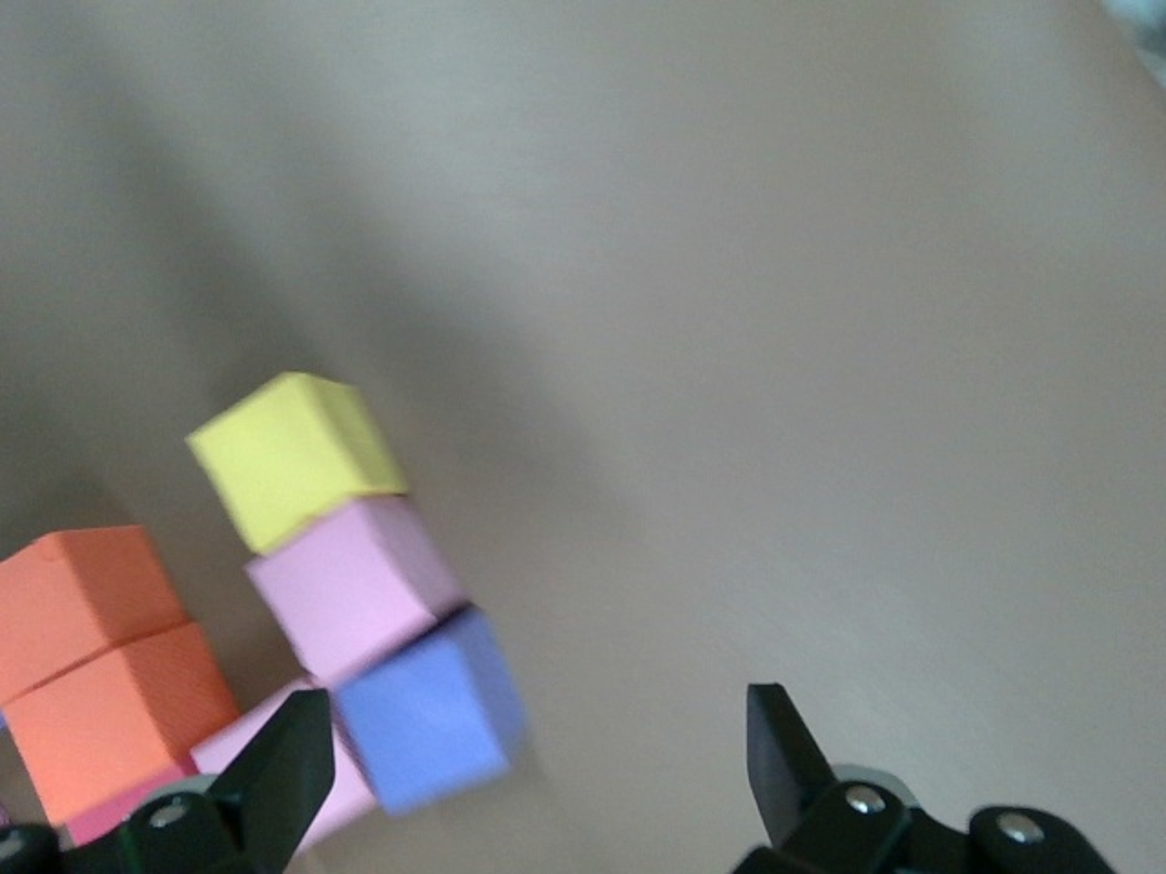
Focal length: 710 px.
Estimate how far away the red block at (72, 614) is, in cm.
33.2
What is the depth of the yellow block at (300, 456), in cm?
34.7
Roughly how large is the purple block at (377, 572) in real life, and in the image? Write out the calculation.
True size ≈ 8.6 cm
Edges: (284, 628), (431, 540)
Size in pixels = √((431 - 284)² + (628 - 540)²) = 171 px
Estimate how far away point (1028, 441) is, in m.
0.35
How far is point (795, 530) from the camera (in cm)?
35.8
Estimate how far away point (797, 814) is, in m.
0.11
